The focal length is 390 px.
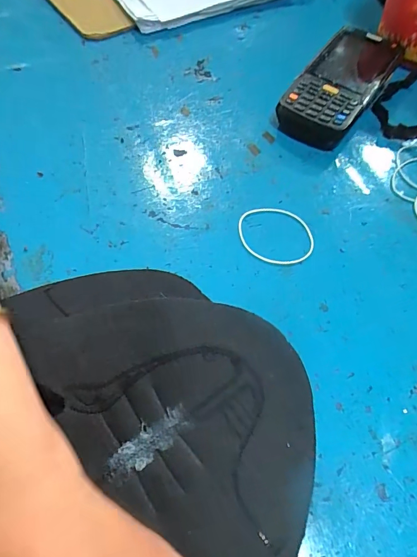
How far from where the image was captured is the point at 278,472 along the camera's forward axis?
0.656 feet

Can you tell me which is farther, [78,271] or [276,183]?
[276,183]

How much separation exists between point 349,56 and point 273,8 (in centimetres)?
15.4

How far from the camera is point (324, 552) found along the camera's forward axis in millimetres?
201

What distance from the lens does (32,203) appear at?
1.025 feet

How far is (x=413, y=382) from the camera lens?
0.246 m

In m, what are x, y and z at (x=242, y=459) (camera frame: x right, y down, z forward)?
(0.018, 0.096, 0.202)

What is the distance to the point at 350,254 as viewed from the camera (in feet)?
0.966

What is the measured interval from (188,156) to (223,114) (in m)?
0.066

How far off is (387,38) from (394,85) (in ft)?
0.173

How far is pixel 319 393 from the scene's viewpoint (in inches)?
9.50

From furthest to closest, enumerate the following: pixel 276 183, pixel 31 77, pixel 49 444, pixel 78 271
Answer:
pixel 31 77
pixel 276 183
pixel 78 271
pixel 49 444

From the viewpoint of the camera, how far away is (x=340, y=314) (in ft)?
0.883

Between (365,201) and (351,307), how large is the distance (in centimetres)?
10.2

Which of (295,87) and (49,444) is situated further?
(295,87)

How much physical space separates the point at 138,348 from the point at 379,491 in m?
0.161

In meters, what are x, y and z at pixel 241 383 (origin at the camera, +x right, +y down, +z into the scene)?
(0.019, 0.061, 0.222)

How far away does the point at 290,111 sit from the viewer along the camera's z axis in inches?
13.55

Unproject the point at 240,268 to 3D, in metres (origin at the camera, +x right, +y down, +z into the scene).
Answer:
(0.024, -0.008, 0.286)

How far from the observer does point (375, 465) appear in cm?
22.3

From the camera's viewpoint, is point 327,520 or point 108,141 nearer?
point 327,520

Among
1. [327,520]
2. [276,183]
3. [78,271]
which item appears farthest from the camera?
[276,183]

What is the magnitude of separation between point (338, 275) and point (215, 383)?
128 millimetres
